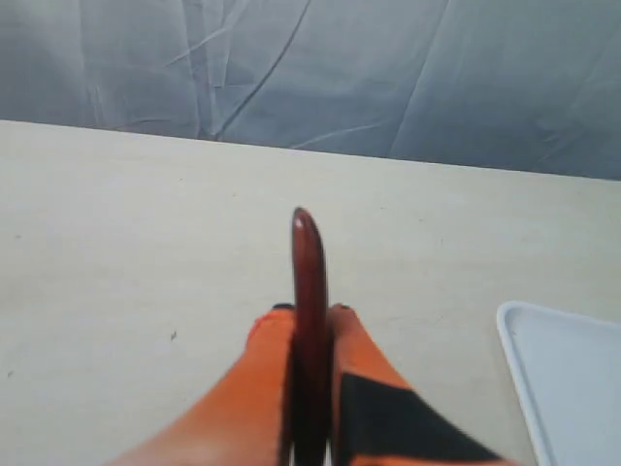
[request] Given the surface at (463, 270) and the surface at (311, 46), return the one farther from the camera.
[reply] the surface at (311, 46)
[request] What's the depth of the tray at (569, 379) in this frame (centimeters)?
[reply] ~34.6 centimetres
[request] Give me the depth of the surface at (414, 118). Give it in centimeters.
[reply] ~64.2 centimetres
